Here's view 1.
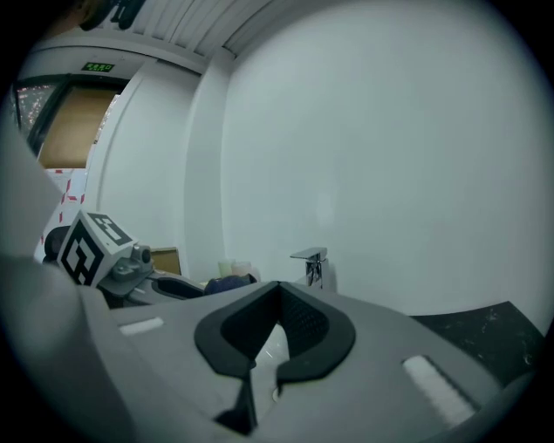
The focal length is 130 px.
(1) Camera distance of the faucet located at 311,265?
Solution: 26.8cm or so.
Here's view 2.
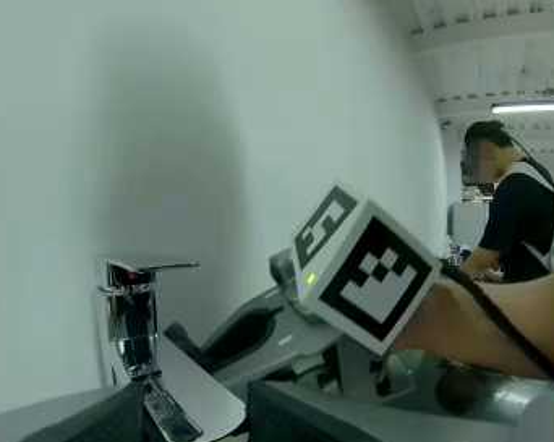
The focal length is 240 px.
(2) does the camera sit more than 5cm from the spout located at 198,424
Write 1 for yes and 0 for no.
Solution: 1
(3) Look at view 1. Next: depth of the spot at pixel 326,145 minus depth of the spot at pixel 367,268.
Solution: The gap is 5.8cm.
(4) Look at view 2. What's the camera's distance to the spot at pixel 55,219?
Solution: Its depth is about 15.2cm.
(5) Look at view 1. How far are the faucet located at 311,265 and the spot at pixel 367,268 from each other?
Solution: It comes to 13.1cm.
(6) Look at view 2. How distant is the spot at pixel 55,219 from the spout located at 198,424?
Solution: Approximately 19.7cm.
